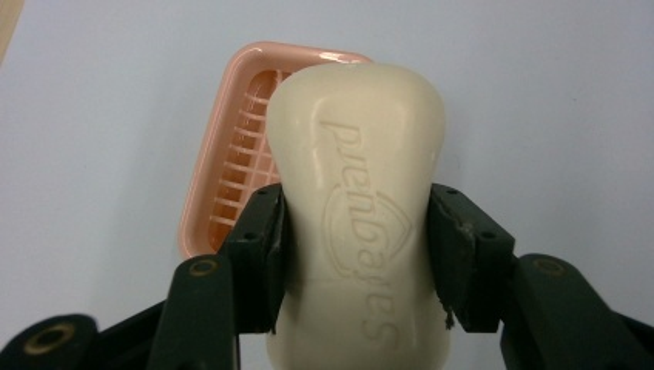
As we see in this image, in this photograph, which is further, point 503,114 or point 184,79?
point 184,79

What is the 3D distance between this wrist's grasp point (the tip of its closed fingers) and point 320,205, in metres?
0.031

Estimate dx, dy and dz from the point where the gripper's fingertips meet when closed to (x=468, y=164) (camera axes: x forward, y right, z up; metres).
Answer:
(0.065, 0.066, 0.019)

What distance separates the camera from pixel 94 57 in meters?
0.230

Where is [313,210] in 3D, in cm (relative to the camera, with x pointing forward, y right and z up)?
(8.5, -0.3, -0.6)

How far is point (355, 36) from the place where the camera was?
0.202 meters

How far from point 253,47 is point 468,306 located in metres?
0.152

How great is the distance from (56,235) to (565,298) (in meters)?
0.261

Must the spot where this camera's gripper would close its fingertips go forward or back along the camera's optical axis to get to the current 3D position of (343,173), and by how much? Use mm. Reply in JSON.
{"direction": "back", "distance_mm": 29}

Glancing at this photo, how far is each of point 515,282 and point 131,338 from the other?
0.075 m

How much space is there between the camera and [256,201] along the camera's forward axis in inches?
3.58

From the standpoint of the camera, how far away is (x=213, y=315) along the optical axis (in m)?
0.055

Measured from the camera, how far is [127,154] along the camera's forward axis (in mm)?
212

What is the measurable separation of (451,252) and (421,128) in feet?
0.104

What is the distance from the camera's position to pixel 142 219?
0.202 metres

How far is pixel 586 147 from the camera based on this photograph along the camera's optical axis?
173 millimetres

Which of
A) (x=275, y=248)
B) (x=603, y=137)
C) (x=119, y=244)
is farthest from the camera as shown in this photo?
(x=119, y=244)

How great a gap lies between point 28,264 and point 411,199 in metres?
0.246

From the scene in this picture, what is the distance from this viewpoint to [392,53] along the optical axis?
197 millimetres

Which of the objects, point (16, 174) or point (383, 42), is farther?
point (16, 174)

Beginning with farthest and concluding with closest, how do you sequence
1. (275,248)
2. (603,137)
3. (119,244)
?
(119,244) → (603,137) → (275,248)

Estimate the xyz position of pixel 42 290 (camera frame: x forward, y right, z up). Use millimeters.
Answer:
(203, -174, -64)

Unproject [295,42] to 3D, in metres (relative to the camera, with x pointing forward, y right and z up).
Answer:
(0.208, -0.020, 0.089)

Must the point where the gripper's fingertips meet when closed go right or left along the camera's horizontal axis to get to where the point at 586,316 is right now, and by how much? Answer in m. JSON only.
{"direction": "right", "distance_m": 0.033}

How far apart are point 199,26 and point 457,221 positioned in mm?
216

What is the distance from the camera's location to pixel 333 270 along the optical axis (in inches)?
3.28

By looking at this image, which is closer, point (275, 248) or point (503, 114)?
point (275, 248)
